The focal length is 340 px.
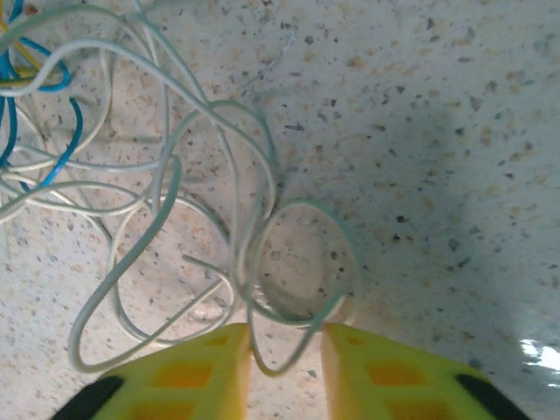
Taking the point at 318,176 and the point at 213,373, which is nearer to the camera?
the point at 213,373

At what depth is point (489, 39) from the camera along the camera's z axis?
0.08 meters

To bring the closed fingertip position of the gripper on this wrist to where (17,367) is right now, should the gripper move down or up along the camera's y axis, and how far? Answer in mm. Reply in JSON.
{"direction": "down", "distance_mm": 37}

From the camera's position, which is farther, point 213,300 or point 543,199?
point 213,300

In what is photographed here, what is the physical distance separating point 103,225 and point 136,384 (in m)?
0.08

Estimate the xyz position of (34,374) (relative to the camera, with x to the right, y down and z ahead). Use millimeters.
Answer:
(-113, 74, 155)

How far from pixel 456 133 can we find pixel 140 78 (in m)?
0.09

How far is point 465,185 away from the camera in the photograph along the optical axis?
8.3 centimetres

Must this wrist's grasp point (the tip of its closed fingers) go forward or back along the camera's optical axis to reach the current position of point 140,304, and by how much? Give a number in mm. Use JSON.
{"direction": "forward", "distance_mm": 33}

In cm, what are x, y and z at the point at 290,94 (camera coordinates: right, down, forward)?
(0.2, -3.3, 9.4)

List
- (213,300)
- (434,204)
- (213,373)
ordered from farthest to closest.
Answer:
(213,300) → (434,204) → (213,373)

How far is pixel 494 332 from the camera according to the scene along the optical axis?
0.09 meters

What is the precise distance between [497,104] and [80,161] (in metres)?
0.13

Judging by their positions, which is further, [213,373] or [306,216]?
[306,216]

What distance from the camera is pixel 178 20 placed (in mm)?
100

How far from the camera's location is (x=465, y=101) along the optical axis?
0.08 meters

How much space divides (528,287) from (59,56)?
6.13 inches

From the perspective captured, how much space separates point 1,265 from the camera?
14.8 cm

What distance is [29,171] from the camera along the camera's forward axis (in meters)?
0.13

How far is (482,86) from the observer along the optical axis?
0.08 metres

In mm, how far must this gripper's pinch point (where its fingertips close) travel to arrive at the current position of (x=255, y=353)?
24

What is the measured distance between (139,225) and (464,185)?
0.10m

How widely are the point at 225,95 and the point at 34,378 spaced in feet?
0.51

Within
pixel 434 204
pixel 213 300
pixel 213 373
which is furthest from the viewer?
pixel 213 300

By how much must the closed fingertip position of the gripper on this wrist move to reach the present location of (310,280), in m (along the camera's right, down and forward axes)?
(0.007, -0.015, 0.008)

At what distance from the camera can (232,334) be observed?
0.271 feet

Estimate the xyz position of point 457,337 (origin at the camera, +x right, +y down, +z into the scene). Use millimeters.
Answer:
(47, 33, 91)
